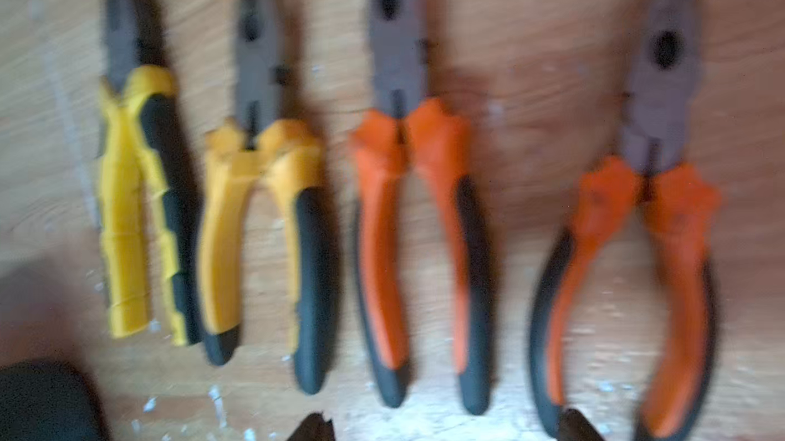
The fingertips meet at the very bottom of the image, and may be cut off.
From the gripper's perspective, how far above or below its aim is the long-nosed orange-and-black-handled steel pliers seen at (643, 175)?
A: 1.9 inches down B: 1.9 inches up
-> B
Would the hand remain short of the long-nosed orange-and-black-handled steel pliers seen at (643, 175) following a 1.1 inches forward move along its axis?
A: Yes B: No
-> A
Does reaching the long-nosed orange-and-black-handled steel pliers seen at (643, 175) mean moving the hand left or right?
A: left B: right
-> B
